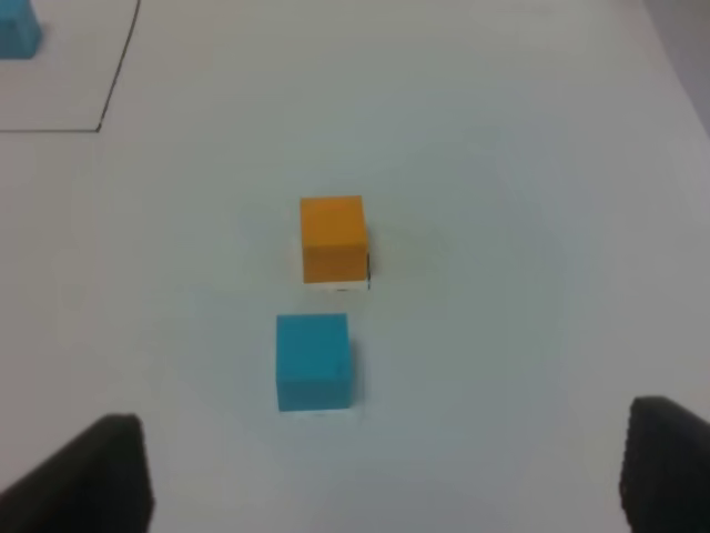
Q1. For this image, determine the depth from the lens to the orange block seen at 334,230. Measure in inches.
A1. 16.4 inches.

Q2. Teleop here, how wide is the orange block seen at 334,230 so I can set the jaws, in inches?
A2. 1.6 inches.

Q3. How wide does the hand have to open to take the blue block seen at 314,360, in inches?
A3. 1.6 inches.

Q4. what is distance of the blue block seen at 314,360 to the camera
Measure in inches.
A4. 14.3 inches.

